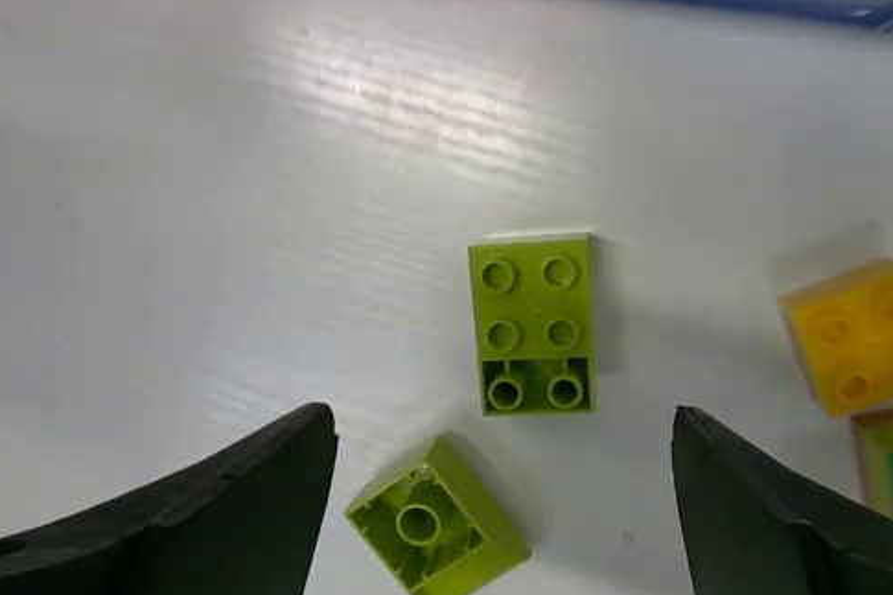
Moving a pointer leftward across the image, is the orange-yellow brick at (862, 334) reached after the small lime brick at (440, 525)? no
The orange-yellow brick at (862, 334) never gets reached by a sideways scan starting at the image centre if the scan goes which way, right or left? left
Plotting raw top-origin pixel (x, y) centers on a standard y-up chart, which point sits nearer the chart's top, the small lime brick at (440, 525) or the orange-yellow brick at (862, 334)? the small lime brick
